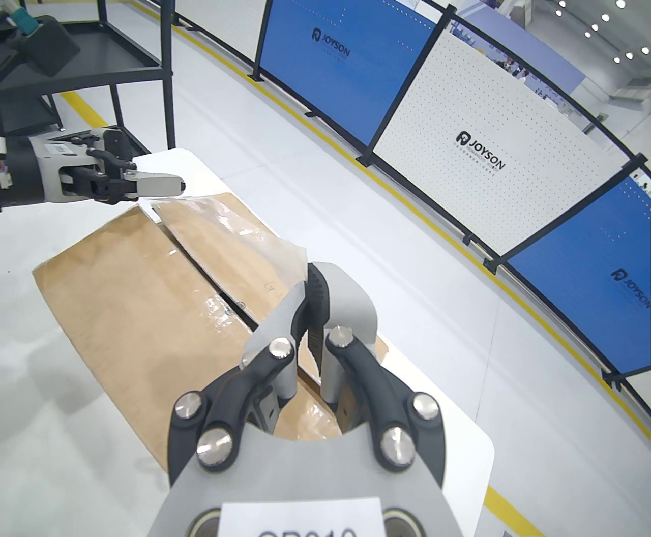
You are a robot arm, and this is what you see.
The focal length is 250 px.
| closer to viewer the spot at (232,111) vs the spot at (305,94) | The spot at (232,111) |
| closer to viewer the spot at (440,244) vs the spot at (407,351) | The spot at (407,351) |
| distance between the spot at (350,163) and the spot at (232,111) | 1.1 m |
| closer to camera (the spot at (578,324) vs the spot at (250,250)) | The spot at (250,250) |
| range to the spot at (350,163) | 2.1 m |
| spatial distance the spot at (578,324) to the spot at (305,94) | 3.2 m |
